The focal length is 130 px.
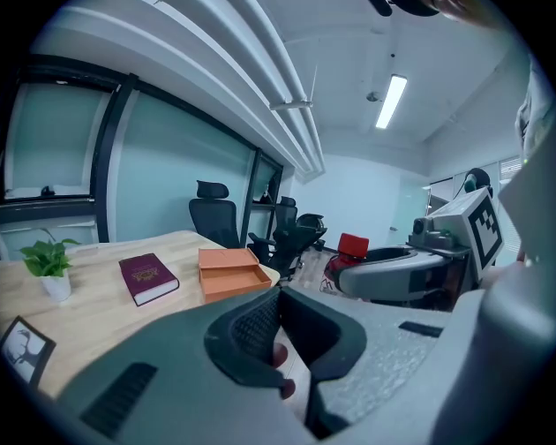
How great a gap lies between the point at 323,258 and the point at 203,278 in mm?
2913

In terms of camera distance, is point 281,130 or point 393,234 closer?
point 281,130

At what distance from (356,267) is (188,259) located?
70.0 cm

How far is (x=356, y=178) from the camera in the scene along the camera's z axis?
300.1 centimetres

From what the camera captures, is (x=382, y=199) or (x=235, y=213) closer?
(x=235, y=213)

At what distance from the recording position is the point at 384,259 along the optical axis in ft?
0.459

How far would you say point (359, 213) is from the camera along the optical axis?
3.003m

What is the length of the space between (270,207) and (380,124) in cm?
267.5

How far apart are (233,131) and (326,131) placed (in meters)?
2.976

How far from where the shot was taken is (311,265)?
8.213 feet

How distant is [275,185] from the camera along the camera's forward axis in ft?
8.994

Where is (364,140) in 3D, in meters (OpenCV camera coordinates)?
(2.271, -2.167, 2.830)

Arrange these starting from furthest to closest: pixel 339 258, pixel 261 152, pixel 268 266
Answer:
pixel 261 152, pixel 268 266, pixel 339 258

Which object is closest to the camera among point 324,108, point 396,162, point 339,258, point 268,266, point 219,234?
point 339,258

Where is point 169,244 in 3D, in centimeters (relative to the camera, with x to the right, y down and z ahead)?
(-62.9, 12.5, 63.8)

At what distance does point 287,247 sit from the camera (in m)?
1.245

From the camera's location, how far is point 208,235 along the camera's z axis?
1030 mm

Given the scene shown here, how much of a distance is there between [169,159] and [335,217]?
11.030 ft

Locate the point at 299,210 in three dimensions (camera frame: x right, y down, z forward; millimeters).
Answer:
(584, -323, 3547)

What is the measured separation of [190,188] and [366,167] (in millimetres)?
3733

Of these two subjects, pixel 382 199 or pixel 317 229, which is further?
pixel 382 199

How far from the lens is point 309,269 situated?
2315 millimetres

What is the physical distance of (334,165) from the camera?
10.406 feet
